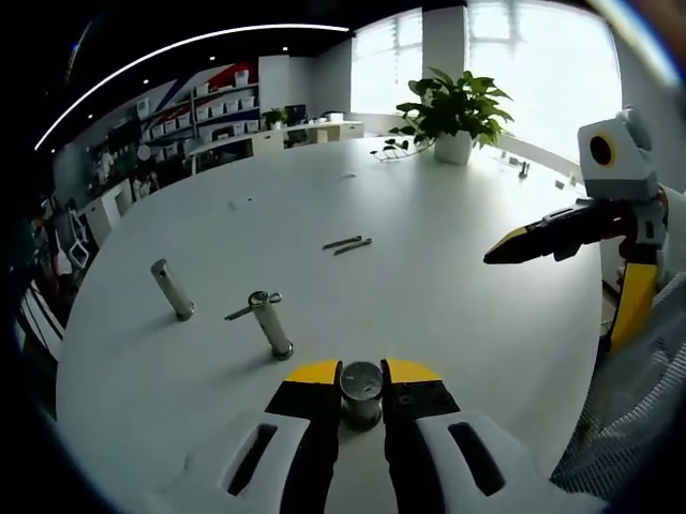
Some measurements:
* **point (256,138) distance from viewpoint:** 228 centimetres.
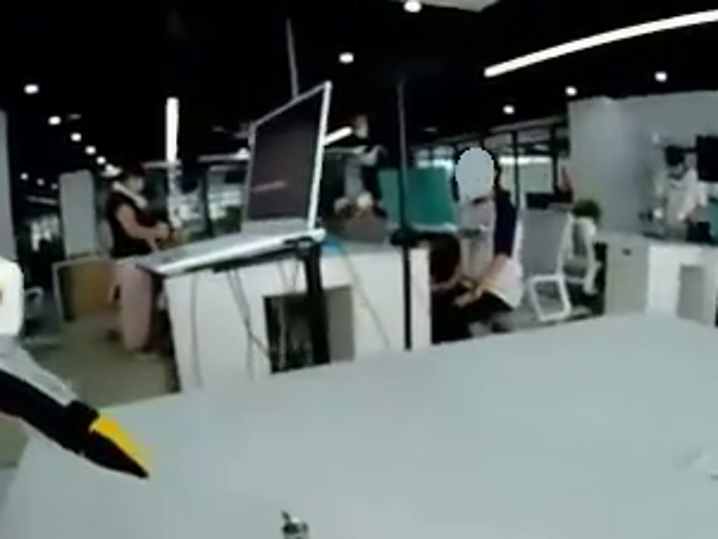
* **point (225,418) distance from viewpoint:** 53 centimetres.
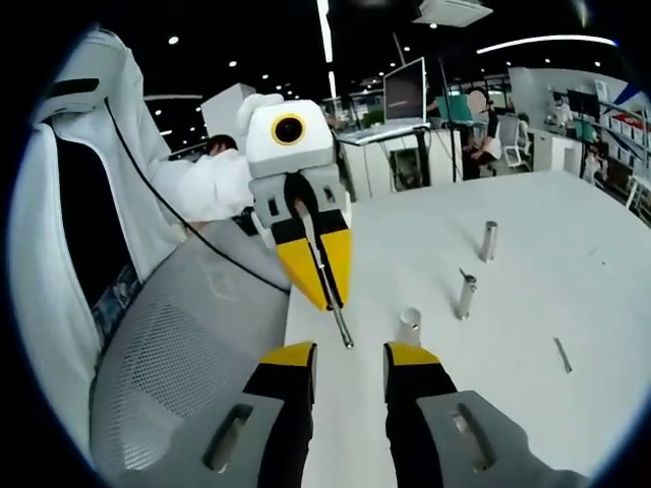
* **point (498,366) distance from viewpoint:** 16 centimetres.
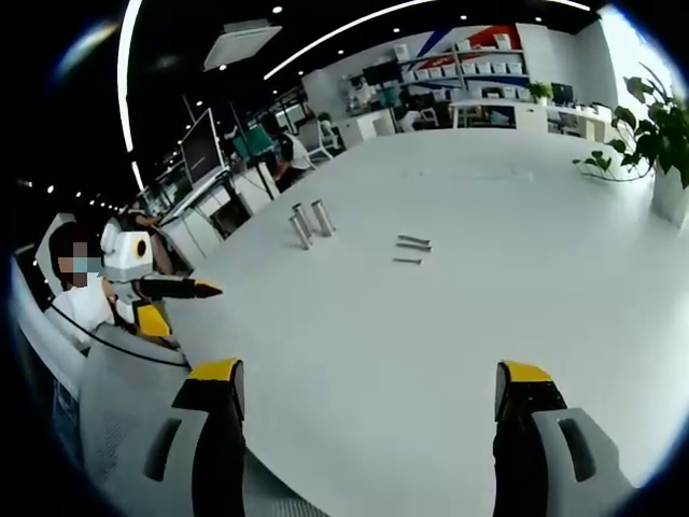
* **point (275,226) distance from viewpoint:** 53 centimetres.
